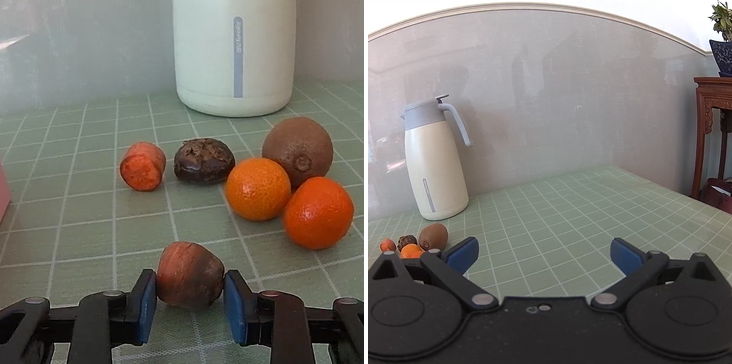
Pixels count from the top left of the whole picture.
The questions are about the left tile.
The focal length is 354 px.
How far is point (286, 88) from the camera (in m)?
0.352
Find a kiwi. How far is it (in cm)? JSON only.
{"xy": [299, 149], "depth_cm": 22.2}
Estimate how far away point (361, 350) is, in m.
0.067
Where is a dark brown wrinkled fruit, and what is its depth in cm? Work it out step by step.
Location: (204, 160)
Edges: (204, 138), (204, 184)
Span in the image = 184 - 138 = 46 px
Actual span ~ 3.4 cm
Distance = focal length * actual span / span in the image = 354 * 3.4 / 46 = 26.2 cm
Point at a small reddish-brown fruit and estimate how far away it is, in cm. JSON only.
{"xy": [190, 281], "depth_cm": 13.6}
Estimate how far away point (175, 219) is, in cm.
22.5
